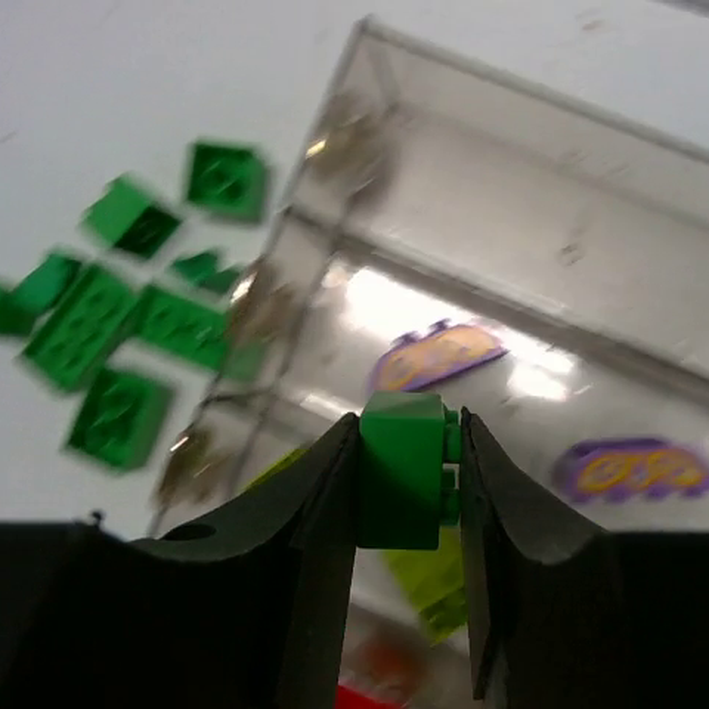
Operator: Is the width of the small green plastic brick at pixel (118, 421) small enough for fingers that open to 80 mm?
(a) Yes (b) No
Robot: a
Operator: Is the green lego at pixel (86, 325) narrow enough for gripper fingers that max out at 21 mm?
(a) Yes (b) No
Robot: b
